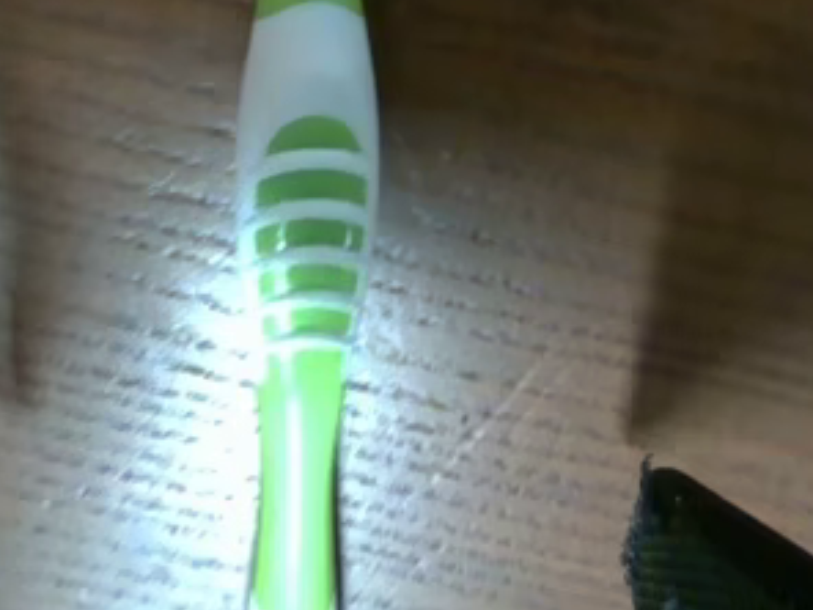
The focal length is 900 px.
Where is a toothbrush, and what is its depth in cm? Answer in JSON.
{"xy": [308, 111], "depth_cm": 7.5}
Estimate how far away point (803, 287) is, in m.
0.09
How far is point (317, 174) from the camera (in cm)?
7.7
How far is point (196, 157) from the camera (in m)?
0.09
